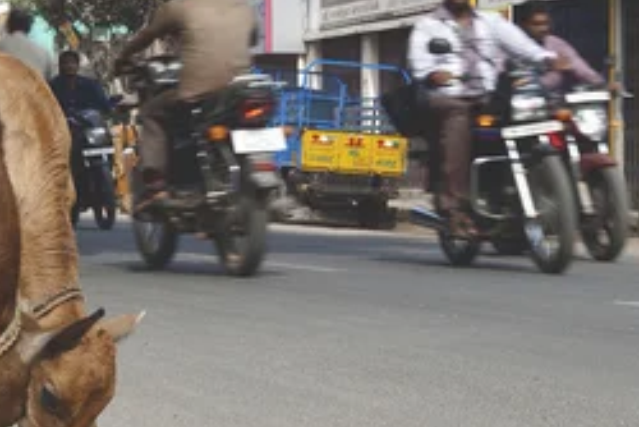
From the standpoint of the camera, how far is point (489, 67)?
15.2 metres

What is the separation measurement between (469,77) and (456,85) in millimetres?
164

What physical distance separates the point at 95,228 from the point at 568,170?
33.1 ft

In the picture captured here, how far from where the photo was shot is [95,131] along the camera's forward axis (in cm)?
2180

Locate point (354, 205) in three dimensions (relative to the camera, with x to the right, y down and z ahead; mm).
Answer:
(477, -105, 27362)

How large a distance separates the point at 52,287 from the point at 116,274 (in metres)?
9.20

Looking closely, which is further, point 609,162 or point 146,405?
point 609,162

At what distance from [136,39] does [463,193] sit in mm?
2807

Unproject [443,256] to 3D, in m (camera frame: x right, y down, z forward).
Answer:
(1.09, 0.38, 17.36)

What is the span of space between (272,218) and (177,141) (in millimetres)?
903

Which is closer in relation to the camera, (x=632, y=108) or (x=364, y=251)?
(x=364, y=251)

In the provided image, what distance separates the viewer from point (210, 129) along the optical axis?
14.1 metres

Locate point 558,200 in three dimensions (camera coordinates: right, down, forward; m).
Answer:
(1.72, -0.09, 14.29)

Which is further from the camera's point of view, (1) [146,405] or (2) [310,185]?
(2) [310,185]

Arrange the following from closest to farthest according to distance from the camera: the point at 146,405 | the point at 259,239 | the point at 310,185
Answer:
1. the point at 146,405
2. the point at 259,239
3. the point at 310,185

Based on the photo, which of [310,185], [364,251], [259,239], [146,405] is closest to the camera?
[146,405]

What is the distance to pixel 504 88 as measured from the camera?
14968mm

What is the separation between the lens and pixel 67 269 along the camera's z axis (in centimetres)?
606

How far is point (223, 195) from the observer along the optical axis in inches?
555

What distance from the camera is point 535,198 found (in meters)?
14.7

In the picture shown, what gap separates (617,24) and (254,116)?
1597 centimetres

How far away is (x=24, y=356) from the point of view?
5628 mm

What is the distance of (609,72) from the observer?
27465mm
